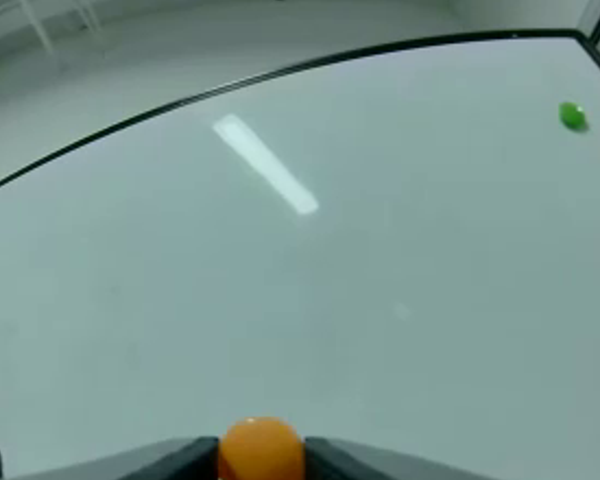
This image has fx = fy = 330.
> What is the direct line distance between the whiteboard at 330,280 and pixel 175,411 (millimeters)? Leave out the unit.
173
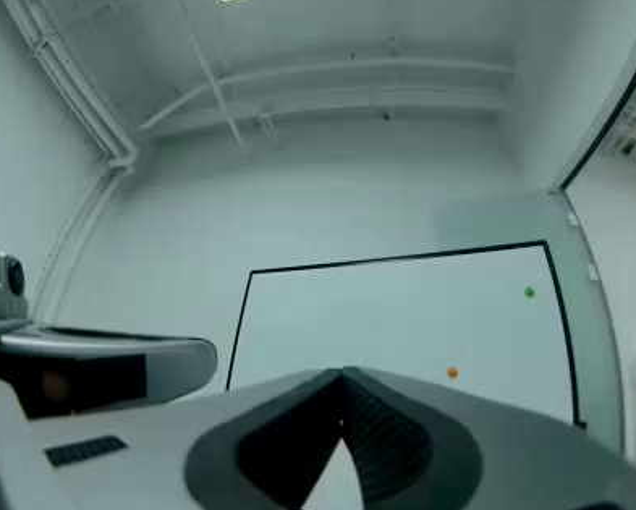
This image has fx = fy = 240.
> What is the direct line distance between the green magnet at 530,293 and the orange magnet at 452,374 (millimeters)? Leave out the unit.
346
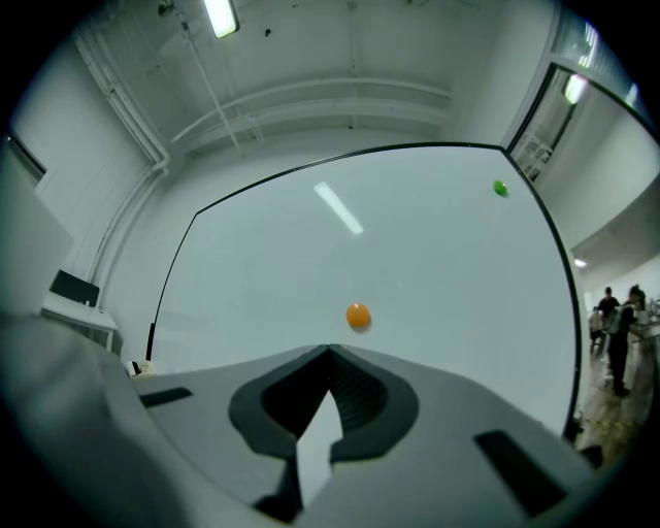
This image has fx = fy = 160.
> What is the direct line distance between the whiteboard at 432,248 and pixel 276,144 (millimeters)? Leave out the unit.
2079
